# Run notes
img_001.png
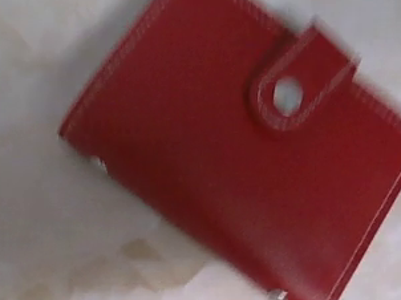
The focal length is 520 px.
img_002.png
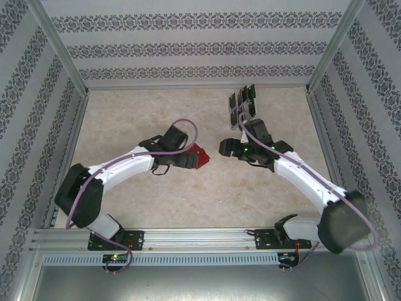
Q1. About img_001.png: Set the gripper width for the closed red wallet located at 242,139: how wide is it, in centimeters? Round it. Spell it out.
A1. Ten centimetres.

